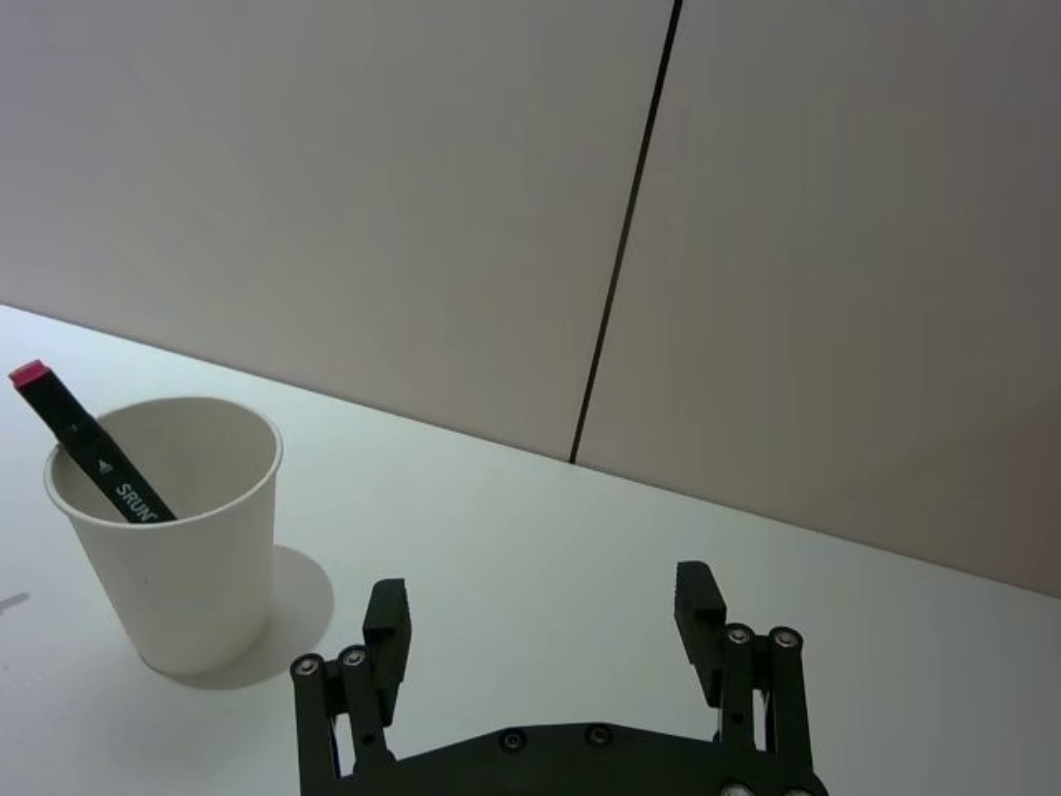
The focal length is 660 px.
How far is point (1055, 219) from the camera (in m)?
0.330
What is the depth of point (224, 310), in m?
0.503
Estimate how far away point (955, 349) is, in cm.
37.7
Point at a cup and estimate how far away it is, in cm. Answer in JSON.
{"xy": [168, 529], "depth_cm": 24.3}
